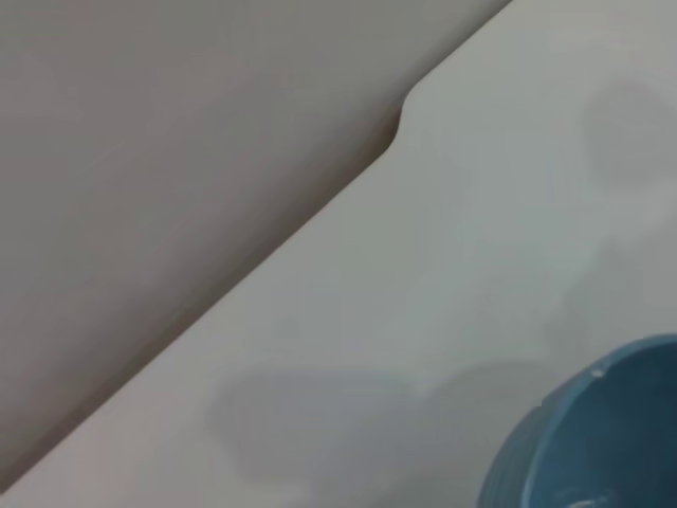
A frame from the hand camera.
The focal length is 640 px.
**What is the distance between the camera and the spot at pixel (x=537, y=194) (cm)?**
It's 39.6 cm away.

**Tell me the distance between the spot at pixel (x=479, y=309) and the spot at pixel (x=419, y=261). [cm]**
Around 4.6 cm, point to point.

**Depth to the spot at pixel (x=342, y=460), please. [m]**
I'd estimate 0.321 m.

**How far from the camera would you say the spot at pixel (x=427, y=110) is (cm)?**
44.5 cm.

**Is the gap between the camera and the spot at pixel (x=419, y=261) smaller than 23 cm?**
No.

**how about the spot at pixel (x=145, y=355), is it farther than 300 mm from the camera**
Yes.

